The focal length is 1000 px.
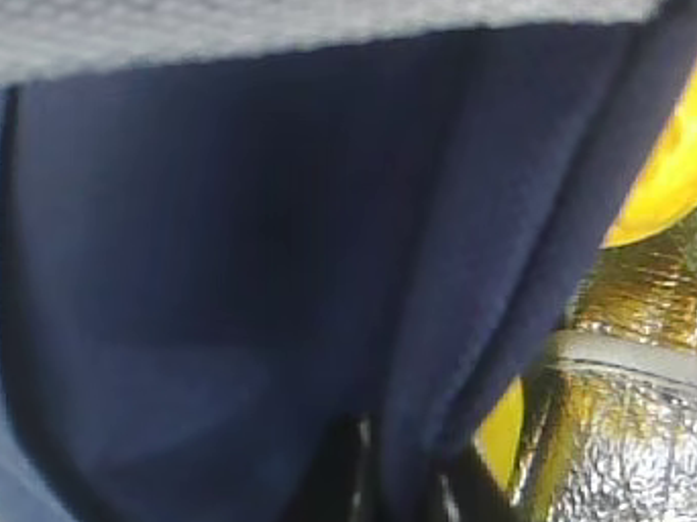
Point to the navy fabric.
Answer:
[217,243]

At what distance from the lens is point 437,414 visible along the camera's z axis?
0.104 meters

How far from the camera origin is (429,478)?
101 millimetres

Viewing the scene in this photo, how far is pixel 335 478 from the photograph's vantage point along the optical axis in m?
0.100

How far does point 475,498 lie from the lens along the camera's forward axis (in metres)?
0.096
